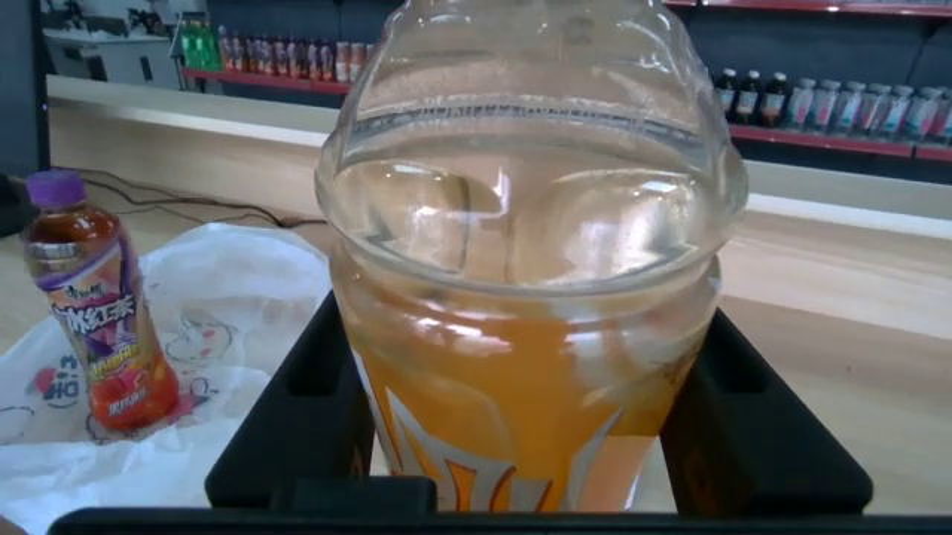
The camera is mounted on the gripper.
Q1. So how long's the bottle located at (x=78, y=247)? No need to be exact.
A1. approximately 0.21 meters

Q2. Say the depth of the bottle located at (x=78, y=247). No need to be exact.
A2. approximately 0.33 meters

